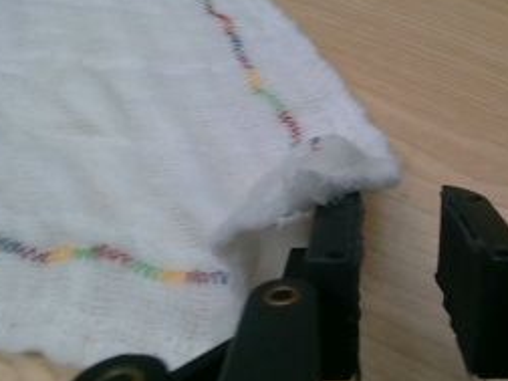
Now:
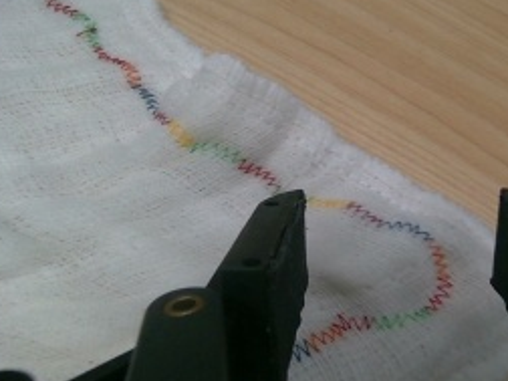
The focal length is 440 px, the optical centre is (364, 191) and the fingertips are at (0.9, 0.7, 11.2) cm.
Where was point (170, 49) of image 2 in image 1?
[259, 9]
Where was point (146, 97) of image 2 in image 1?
[235, 42]
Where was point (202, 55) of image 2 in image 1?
[280, 16]
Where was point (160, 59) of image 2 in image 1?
[250, 16]
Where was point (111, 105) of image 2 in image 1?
[210, 44]
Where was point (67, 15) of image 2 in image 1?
out of view
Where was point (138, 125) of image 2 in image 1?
[225, 61]
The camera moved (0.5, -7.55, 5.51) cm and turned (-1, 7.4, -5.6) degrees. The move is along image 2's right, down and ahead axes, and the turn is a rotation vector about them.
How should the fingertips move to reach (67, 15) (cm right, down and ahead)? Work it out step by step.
Same point in image 1: out of view, so can't triangulate
Estimated depth: about 15.2 cm
Right of the camera: about -10.4 cm
Down from the camera: about -6.2 cm
Offset = (right, down, depth) - fingertips = (-10.4, -6.2, 15.2) - (0.9, 0.7, 11.2) = (-11.3, -6.9, 4.0) cm
Would closing now pinch that exact spot? no
